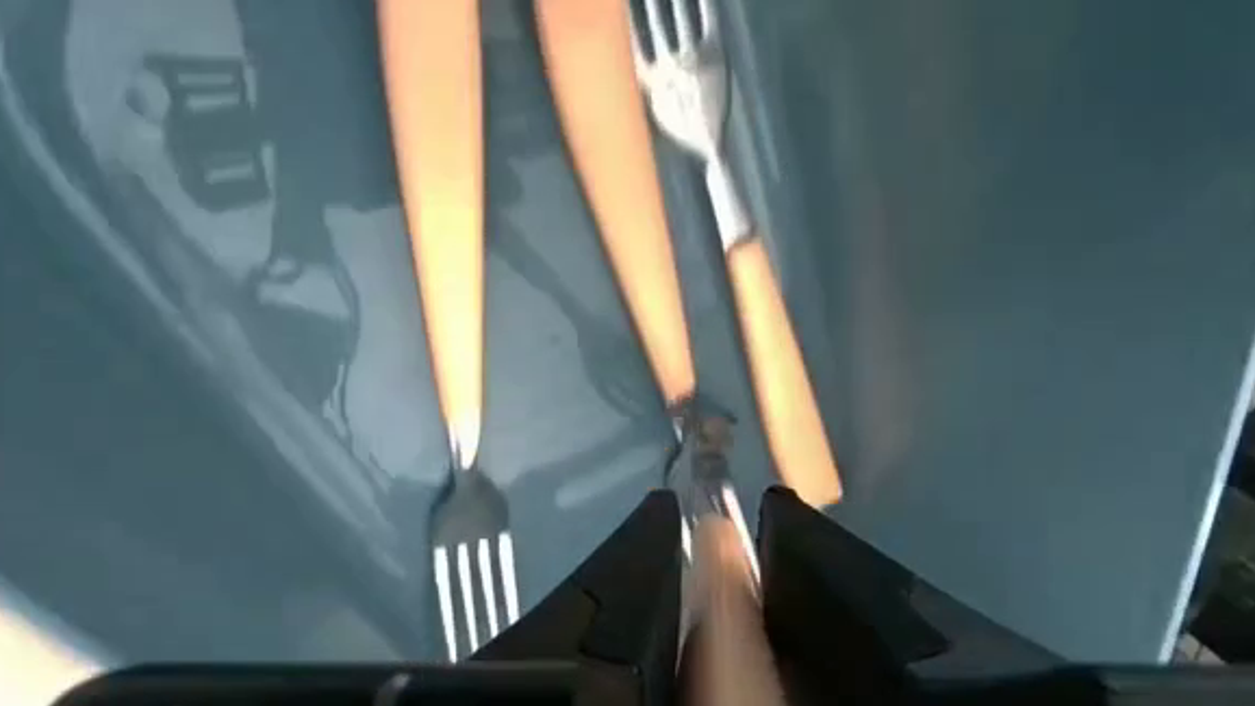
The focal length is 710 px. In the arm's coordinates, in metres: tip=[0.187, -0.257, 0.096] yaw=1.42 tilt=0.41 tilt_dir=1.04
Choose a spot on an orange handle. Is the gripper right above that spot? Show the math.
Orange handle: at (791, 422)
Spot straight below the gripper: (557, 295)
Error right in the image ≈ 0.071 m
Error up in the image ≈ -0.050 m
Image right, in the arm's axes = (cos(yaw), sin(yaw)) = (cos(1.42), sin(1.42)) = (0.150, 0.989)
Image up, in the arm's axes = (-sin(yaw), cos(yaw)) = (-0.989, 0.150)
Move = error right * image right + error up * image up = 0.071 * (0.150, 0.989) + (-0.050) * (-0.989, 0.150) = (0.060, 0.063) m
Goal = tip + move = (0.187, -0.257) + (0.060, 0.063) = (0.247, -0.194) m
Length of the move = sqrt(0.060^2 + 0.063^2) = 0.087 m
Lined up (within 0.02 m)? 0.087 >= 0.02, so no
